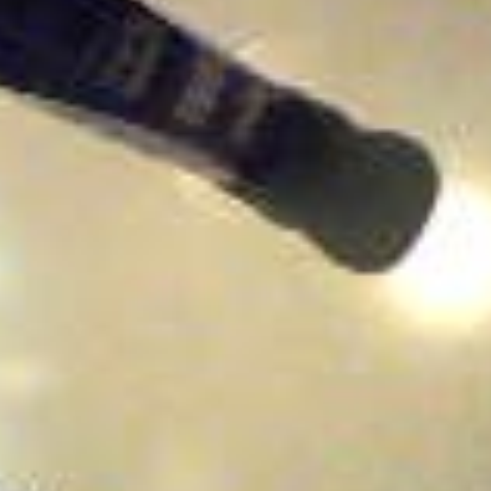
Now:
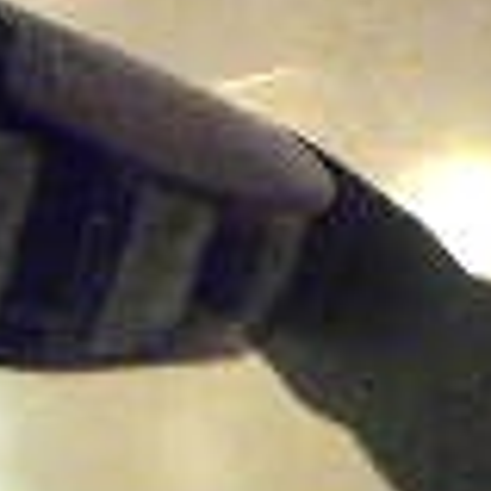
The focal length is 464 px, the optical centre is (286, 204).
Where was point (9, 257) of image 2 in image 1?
[159, 68]
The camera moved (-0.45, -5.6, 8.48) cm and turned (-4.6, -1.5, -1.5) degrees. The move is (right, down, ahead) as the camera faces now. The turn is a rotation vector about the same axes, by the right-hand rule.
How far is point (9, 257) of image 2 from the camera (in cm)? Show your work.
In image 1: (159, 68)
Lens distortion: too large to triangulate
Depth ≈ 4.2 cm
